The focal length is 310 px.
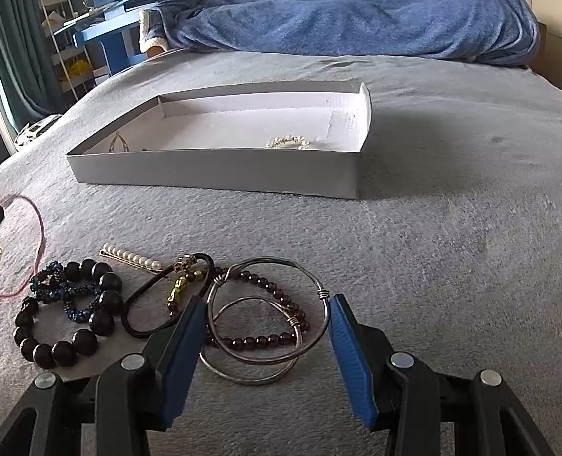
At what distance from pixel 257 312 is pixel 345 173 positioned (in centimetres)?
11.1

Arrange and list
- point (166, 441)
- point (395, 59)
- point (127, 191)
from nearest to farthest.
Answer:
1. point (166, 441)
2. point (127, 191)
3. point (395, 59)

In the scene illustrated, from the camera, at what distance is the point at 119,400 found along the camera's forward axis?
5.8 cm

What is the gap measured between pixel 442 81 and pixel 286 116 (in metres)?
0.365

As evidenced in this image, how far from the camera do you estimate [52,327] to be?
14.4 cm

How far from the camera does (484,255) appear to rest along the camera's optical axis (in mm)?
159

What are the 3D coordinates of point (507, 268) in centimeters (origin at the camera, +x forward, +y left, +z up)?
(14.9, -13.8, -2.4)

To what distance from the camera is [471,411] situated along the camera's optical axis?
5.7 centimetres

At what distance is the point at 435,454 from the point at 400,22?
103.2cm

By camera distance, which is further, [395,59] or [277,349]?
[395,59]

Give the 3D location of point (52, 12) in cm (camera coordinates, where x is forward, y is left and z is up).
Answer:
(127.0, 155.6, 151.7)

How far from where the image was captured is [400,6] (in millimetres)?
747

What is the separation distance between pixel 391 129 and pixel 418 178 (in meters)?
0.103

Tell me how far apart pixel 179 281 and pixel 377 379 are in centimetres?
12.3

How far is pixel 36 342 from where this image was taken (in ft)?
0.419

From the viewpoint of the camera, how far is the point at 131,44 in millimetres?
1650

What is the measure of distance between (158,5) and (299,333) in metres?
1.269

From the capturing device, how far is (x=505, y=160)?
0.245 meters

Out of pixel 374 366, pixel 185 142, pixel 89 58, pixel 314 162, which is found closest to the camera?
pixel 374 366

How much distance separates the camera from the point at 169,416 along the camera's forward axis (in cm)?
6.5

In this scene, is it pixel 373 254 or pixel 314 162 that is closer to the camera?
pixel 373 254

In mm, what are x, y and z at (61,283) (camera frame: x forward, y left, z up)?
(163, 145, -37)

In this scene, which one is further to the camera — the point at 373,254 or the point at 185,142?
the point at 185,142
